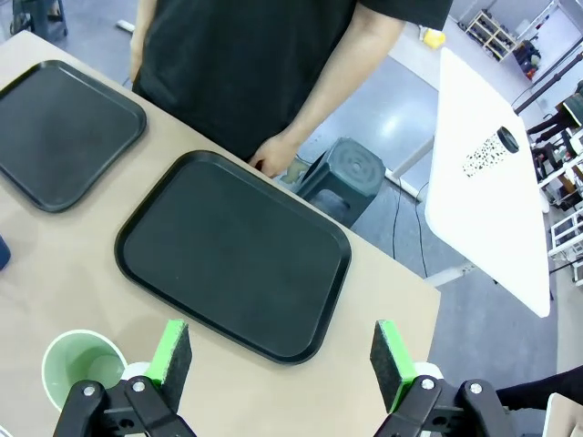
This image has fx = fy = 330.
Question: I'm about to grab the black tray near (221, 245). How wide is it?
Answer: About 345 mm

